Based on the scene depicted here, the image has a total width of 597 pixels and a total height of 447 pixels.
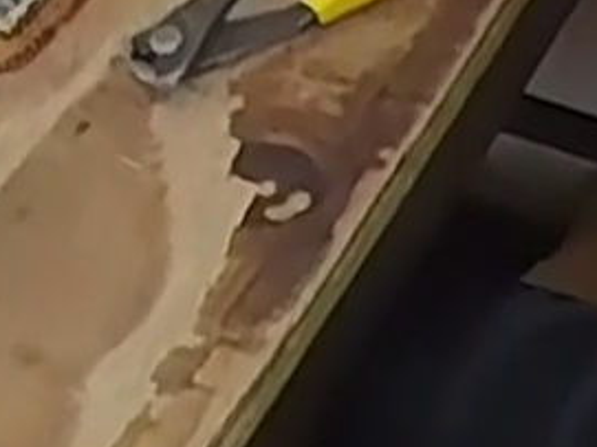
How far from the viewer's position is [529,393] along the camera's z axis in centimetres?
46.2

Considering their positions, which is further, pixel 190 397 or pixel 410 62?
pixel 410 62

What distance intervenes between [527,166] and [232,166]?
2.131 feet

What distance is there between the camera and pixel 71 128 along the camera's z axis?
1.617 ft

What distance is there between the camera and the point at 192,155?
47.4 centimetres

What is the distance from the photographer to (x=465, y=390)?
468 millimetres

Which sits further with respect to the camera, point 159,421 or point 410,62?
point 410,62

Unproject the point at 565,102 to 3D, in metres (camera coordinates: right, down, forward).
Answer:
(0.194, -0.088, 1.102)

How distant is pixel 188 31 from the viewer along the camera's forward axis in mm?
488

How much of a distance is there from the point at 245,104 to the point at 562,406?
135 millimetres

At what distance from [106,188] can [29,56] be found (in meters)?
0.063

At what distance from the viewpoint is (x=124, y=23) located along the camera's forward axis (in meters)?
0.515

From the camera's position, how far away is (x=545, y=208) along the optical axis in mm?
1096

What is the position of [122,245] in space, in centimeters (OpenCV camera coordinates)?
(-5.3, 0.6, 46.3)

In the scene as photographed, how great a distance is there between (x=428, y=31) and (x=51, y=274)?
0.137 m

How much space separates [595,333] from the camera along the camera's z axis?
0.471 meters

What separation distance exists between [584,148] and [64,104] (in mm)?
655

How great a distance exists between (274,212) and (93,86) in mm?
86

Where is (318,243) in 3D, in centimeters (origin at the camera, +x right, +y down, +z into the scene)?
(0.6, 0.6, 44.6)

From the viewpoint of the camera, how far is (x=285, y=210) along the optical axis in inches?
17.86
